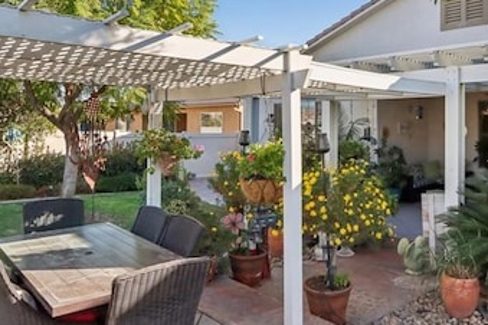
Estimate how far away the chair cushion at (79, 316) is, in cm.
362.7
